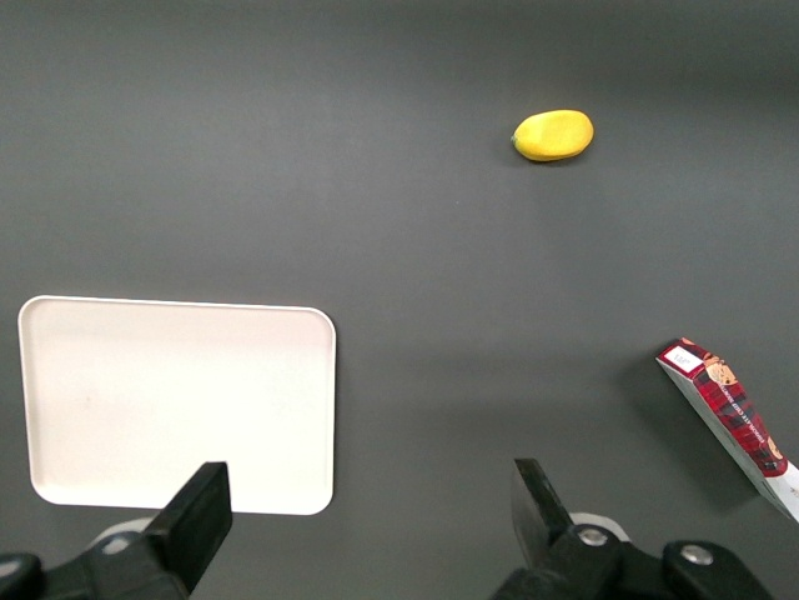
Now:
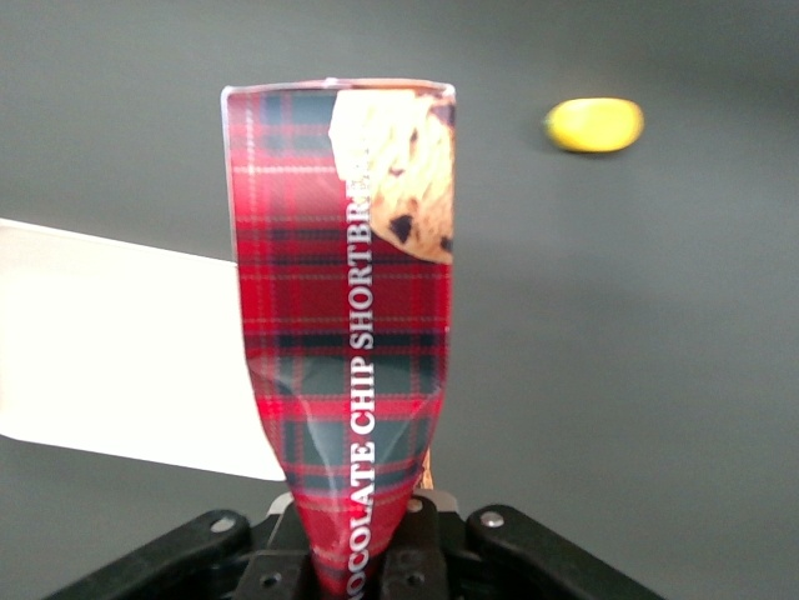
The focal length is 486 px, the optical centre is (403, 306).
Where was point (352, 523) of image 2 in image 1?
moved
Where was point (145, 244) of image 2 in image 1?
[169, 302]
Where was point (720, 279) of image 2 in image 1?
[701, 254]
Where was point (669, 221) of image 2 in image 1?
[641, 209]
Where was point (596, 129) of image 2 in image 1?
[557, 137]
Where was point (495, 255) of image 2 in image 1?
[489, 264]
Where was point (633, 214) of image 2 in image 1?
[607, 207]
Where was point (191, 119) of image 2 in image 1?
[202, 185]
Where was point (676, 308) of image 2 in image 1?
[666, 287]
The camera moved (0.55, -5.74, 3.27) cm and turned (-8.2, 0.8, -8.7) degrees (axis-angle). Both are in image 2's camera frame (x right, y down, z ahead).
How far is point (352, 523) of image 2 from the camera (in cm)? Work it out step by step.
Same point in image 1: it moved, so can't triangulate
Depth by eye ~ 8.9 cm
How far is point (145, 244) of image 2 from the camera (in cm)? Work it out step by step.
Same point in image 1: (169, 302)
Lens distortion: small
Corrected for the turn = (169, 302) rotated by (8.2, -0.8, 8.7) degrees = (165, 195)
Shift in y = 195 - 244 = -49 px
Pixels from centre = 195 - 306 = -111 px
Depth = (focal length * move down - pixels from centre * move ahead) / shift = (486 * (-5.74) - (-111) * 3.27) / (-49) = (-2789.64 - (-362.97)) / (-49) = -2426.67 / (-49) = 49.5 cm
